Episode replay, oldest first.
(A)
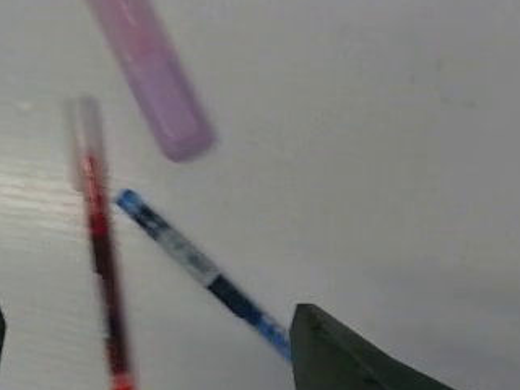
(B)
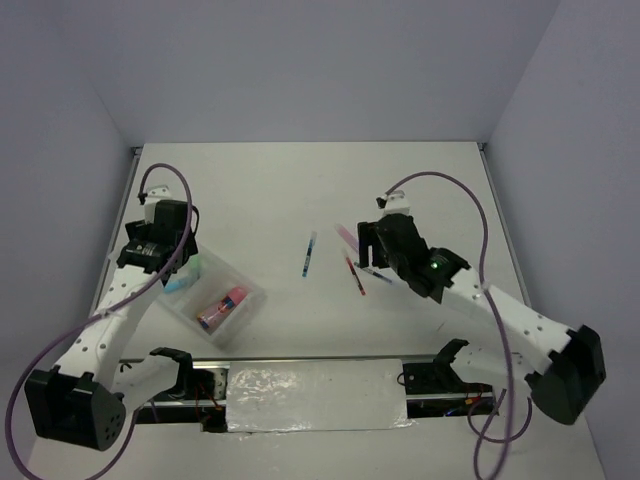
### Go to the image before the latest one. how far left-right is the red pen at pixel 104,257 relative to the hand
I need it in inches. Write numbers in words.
Left by one inch

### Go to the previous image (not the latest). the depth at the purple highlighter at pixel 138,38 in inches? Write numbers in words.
Twelve inches

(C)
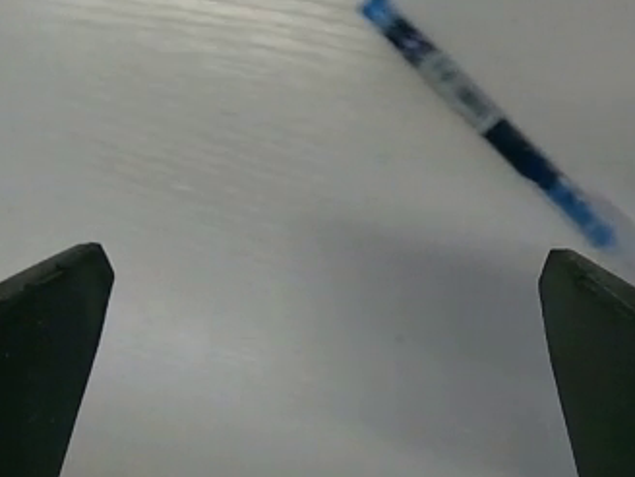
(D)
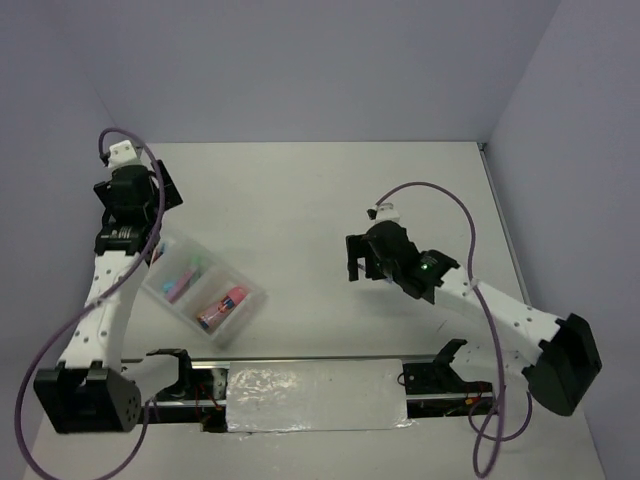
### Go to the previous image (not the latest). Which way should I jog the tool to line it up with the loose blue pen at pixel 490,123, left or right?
Right

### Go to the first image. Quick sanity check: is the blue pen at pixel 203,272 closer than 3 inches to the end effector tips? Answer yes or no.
No

